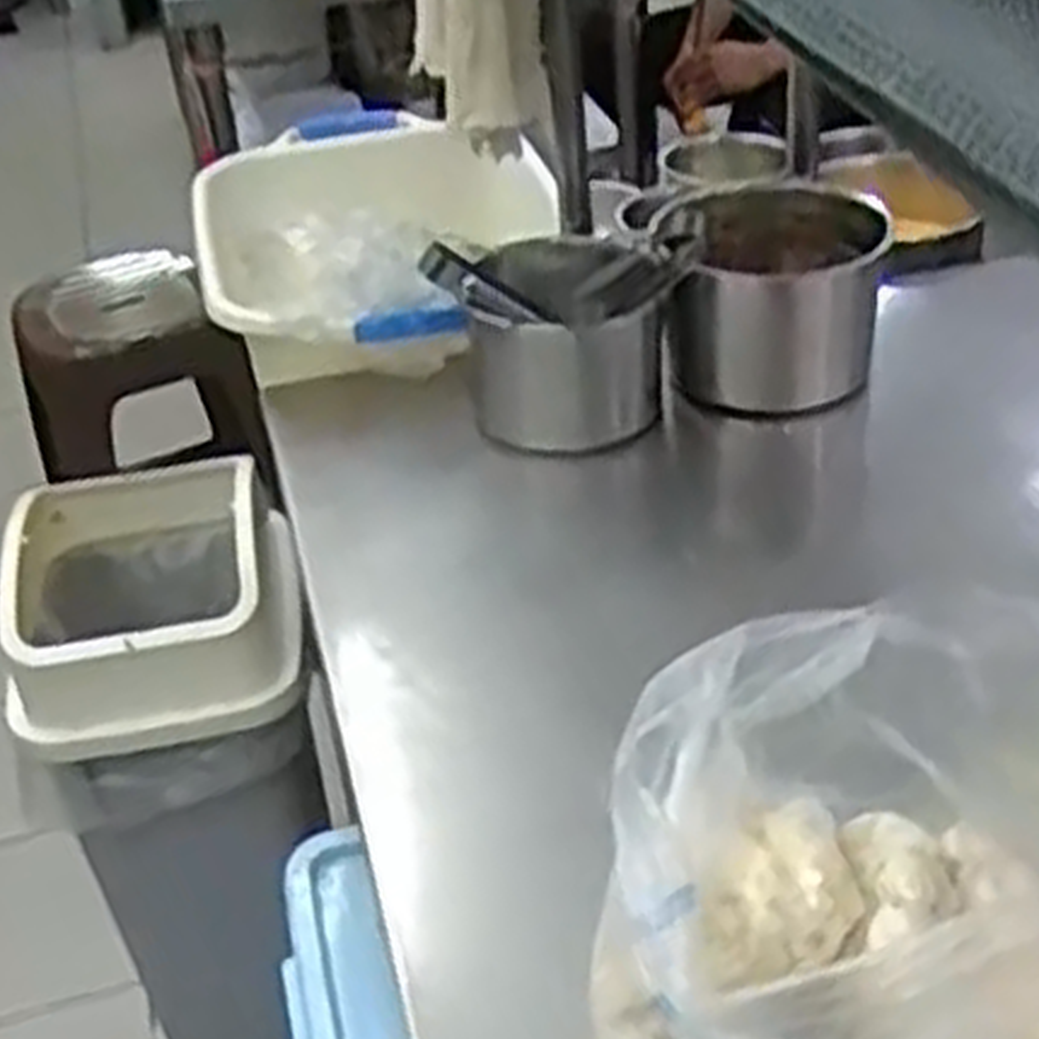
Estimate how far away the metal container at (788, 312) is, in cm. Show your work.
Edge pixels: (773, 180), (773, 418)
True size ≈ 17.6 cm
Size in the image = 418 - 180 = 238 px
Focal length ≈ 1560 px
Depth = focal length * true size / size in the image = 1560 * 17.6 / 238 = 115.4 cm
